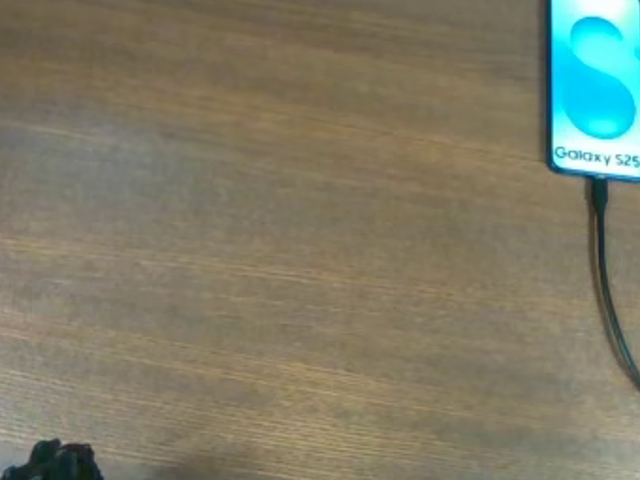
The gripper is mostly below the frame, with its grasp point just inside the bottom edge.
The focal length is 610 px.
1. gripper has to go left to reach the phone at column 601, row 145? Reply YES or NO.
NO.
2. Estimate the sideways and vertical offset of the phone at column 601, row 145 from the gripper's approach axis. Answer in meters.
0.146 to the right, 0.045 down
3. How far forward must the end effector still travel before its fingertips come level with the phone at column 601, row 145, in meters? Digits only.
0.353
